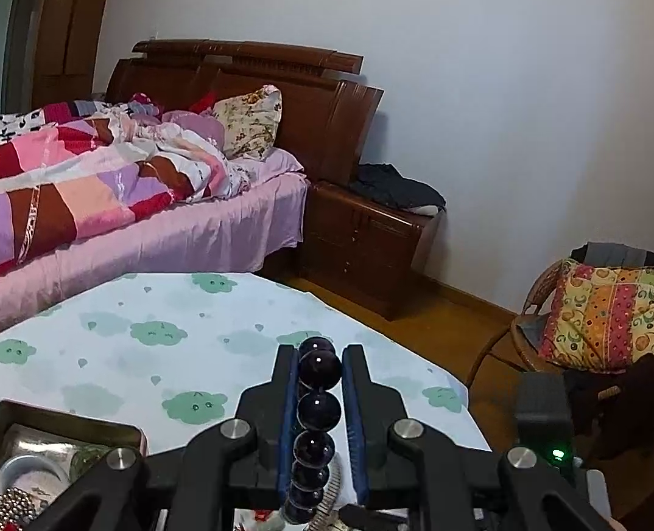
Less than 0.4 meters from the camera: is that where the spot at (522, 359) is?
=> no
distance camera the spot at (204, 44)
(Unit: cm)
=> 190.7 centimeters
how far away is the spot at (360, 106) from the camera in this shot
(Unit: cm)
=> 159.3 centimeters
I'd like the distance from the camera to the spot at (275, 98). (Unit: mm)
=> 1644 millimeters
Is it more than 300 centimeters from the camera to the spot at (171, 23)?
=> no
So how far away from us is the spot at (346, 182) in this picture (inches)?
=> 65.5 inches
